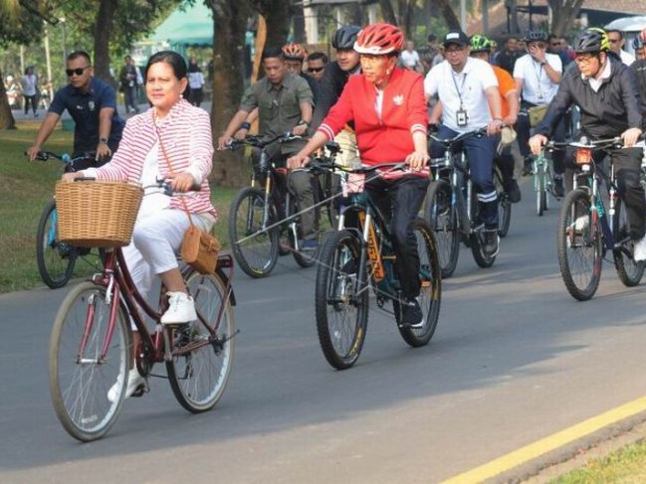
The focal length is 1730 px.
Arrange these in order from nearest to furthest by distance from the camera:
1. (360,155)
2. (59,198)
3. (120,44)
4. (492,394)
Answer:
(59,198) → (492,394) → (360,155) → (120,44)

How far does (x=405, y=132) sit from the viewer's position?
9867 millimetres

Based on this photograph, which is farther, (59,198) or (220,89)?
(220,89)

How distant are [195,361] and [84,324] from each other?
91 cm

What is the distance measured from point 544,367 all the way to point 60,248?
5.42m

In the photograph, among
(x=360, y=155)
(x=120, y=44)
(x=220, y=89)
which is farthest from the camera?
(x=120, y=44)

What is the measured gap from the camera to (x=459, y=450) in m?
7.16

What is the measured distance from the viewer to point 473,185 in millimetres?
14125

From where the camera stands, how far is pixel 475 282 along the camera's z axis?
43.9 feet

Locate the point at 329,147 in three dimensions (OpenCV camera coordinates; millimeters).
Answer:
(40, -543, 9930)

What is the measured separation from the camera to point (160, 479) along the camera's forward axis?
6.80 meters

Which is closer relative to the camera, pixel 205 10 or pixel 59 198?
pixel 59 198

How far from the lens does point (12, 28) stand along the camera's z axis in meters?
42.7

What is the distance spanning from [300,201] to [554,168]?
21.8 ft

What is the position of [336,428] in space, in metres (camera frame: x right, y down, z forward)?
(0.06, 0.84, 7.74)

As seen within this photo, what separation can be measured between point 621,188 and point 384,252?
11.0ft

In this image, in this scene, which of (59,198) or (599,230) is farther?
(599,230)

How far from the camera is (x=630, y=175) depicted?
12468 mm

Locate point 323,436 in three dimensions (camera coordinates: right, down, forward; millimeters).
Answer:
(0, 854, 7563)

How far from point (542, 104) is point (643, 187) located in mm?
9302

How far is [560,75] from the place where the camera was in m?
21.8

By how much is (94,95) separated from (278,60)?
1.69 metres

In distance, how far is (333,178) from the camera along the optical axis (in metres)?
15.0
